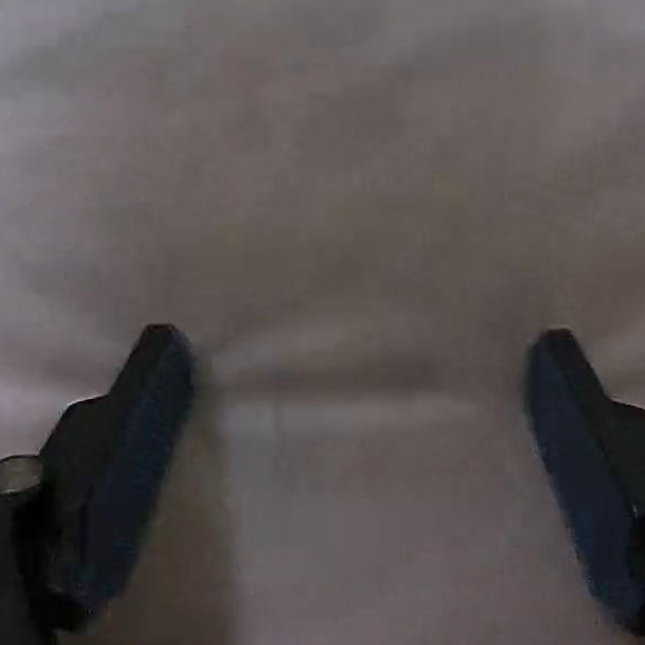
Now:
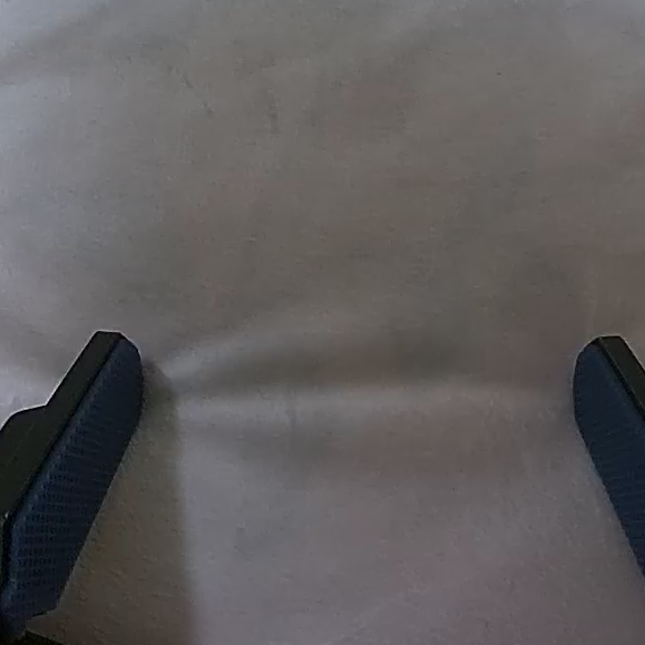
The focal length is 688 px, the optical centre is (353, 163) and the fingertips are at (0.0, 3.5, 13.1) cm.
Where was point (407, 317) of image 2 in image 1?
[396, 332]
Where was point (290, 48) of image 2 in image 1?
[281, 66]
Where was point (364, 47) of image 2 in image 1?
[354, 67]
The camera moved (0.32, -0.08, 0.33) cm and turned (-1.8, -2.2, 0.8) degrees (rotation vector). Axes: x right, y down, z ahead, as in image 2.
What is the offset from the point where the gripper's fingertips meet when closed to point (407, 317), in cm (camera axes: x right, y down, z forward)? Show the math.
Match in image 1: (396, 332)
Lens distortion: small
Without the rotation = (396, 332) rotated by (1.8, 2.2, -0.8) degrees = (424, 309)
Disparity in x = 424 - 407 = 17 px
Pixels from centre = 424 - 353 = 71 px
Depth = (focal length * move right - pixels from centre * move ahead) / disparity = (688 * 0.32 - 71 * 0.33) / 17 = (220.16 - 23.43) / 17 = 196.73 / 17 = 11.6 cm
Right of the camera = (x - centre x) * depth / focal length = (407 - 353) * 11.6 / 688 = 0.9 cm
Down from the camera = (y - centre y) * depth / focal length = (317 - 163) * 11.6 / 688 = 2.6 cm
Offset = (right, down, depth) - fingertips = (0.9, 2.6, 11.6) - (0.0, 3.5, 13.1) = (0.9, -0.9, -1.5) cm
Between the fingers? maybe
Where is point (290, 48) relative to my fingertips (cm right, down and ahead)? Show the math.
Match in image 1: (281, 66)
Lens distortion: small
Without the rotation = (281, 66) rotated by (1.8, 2.2, -0.8) degrees = (306, 45)
Disparity in x = 306 - 290 = 16 px
Pixels from centre = 306 - 353 = -47 px
Depth = (focal length * move right - pixels from centre * move ahead) / disparity = (688 * 0.32 - (-47) * 0.33) / 16 = (220.16 - (-15.51)) / 16 = 235.67 / 16 = 14.7 cm
Right of the camera = (x - centre x) * depth / focal length = (290 - 353) * 14.7 / 688 = -1.3 cm
Down from the camera = (y - centre y) * depth / focal length = (48 - 163) * 14.7 / 688 = -2.5 cm
Offset = (right, down, depth) - fingertips = (-1.3, -2.5, 14.7) - (0.0, 3.5, 13.1) = (-1.3, -6.0, 1.6) cm
Between the fingers? no
